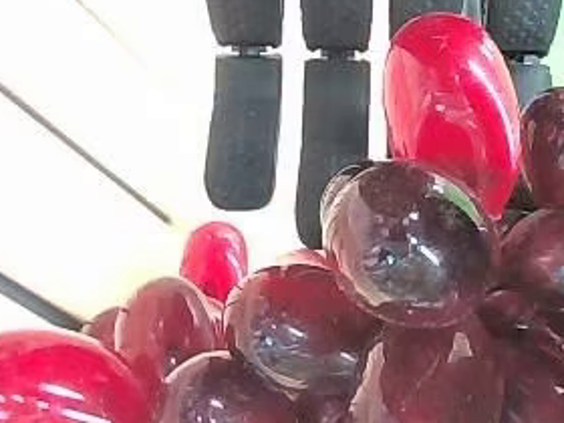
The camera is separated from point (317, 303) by 8.2 cm.
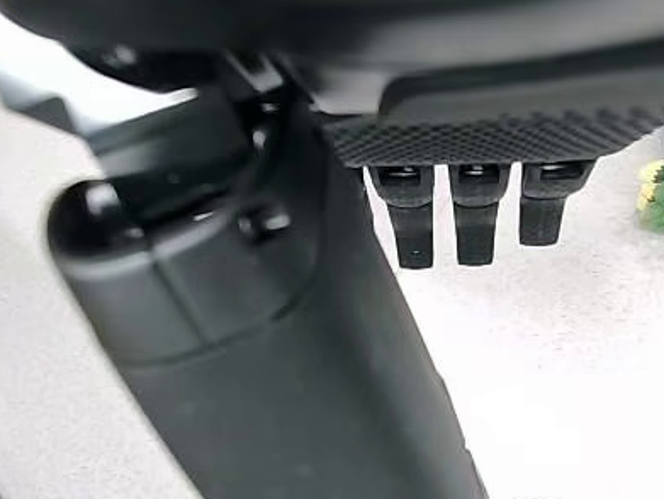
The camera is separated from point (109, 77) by 5.9 cm.
